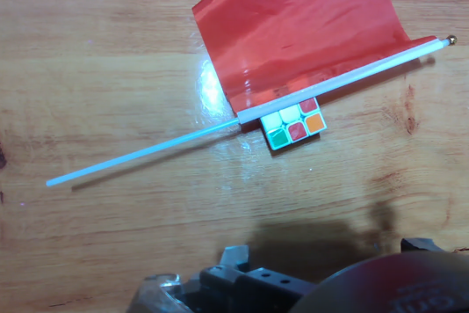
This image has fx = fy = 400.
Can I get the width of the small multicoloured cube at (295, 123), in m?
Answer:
Roughly 0.032 m.
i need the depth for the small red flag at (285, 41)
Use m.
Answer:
Roughly 0.417 m.
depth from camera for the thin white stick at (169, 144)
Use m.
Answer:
Roughly 0.366 m.
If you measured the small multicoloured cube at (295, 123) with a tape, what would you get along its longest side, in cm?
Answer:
Roughly 5.5 cm.
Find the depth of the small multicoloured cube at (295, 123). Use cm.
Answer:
Roughly 36.9 cm.
